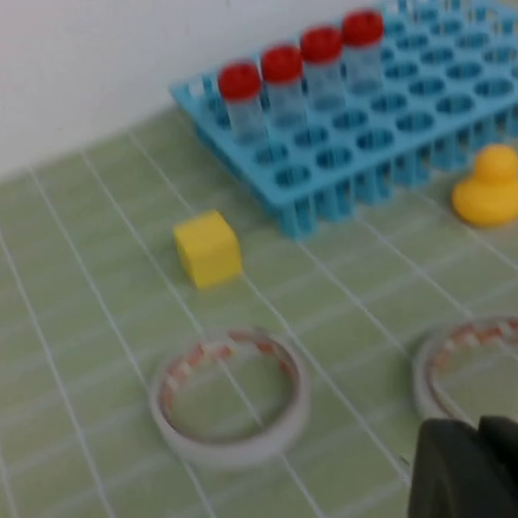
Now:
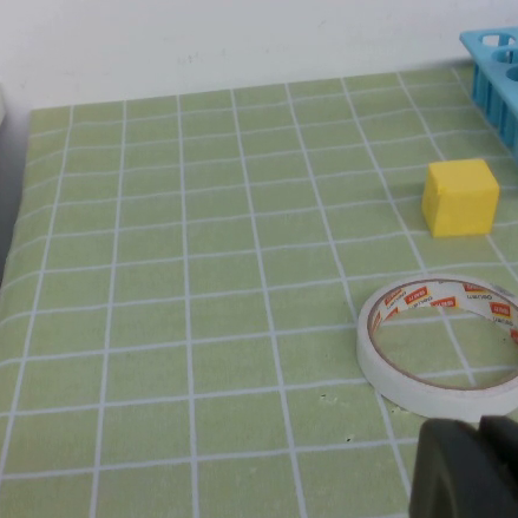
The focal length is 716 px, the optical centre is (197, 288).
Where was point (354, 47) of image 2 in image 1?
[82, 118]
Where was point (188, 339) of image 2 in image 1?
[1, 468]
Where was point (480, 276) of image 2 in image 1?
[243, 320]
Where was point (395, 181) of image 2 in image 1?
[154, 240]
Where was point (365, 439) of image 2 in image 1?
[184, 512]
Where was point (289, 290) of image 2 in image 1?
[85, 385]
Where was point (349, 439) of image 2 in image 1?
[171, 517]
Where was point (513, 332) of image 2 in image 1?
[281, 363]
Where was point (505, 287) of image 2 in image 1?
[264, 324]
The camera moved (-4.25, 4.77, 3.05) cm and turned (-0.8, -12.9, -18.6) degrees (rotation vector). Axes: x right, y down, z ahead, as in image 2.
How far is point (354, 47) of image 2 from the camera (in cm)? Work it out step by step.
In image 1: (82, 118)
Lens distortion: small
Without the rotation = (82, 118) rotated by (0.8, 12.9, 18.6) degrees = (303, 106)
Disparity in y = 106 − 47 = 59 px
Pixels from centre = 106 − 288 = -182 px
Depth = (focal length × move down − pixels from centre × move ahead) ÷ disparity = (716 × 4.77 − (-182) × 3.05) ÷ 59 = (3415.32 − (-555.1)) ÷ 59 = 3970.42 ÷ 59 = 67.3 cm
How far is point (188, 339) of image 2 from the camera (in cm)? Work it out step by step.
In image 1: (1, 468)
Lens distortion: small
Without the rotation = (1, 468) rotated by (0.8, 12.9, 18.6) degrees = (122, 407)
Disparity in y = 407 − 339 = 68 px
Pixels from centre = 407 − 288 = 119 px
Depth = (focal length × move down − pixels from centre × move ahead) ÷ disparity = (716 × 4.77 − 119 × 3.05) ÷ 68 = (3415.32 − 362.95) ÷ 68 = 3052.37 ÷ 68 = 44.9 cm
